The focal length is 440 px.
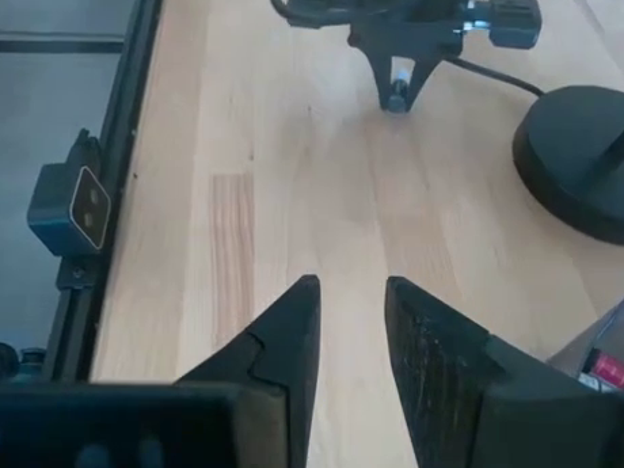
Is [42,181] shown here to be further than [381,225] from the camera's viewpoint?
No

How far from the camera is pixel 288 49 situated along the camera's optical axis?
430 millimetres

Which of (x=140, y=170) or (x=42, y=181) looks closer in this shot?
(x=42, y=181)

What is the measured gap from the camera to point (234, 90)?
0.395 m

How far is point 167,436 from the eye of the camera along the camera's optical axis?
0.120ft

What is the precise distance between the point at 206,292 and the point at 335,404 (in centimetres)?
10.8

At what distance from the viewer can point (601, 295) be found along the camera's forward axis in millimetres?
311

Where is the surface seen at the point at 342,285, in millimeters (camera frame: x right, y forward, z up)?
(21, 301, -35)

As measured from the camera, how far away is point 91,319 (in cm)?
27.9

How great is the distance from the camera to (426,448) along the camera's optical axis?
7.9 centimetres

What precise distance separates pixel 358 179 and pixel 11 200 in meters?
1.313

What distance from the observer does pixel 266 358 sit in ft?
0.217

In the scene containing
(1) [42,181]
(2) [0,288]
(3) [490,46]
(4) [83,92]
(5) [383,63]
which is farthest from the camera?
(4) [83,92]

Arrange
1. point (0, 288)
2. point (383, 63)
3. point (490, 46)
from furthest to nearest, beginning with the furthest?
1. point (0, 288)
2. point (490, 46)
3. point (383, 63)

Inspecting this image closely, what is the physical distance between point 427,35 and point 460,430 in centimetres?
30.7

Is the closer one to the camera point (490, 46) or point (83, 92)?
point (490, 46)

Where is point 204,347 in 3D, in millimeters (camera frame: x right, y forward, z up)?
(-66, 273, -70)

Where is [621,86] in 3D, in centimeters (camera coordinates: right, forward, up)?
(30.9, 43.7, 14.7)

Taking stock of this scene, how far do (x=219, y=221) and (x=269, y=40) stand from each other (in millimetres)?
217

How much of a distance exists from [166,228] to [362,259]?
0.464 ft

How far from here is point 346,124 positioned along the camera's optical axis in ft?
1.254

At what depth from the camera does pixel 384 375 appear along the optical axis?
10.70 inches

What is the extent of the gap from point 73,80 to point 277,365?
1.817m
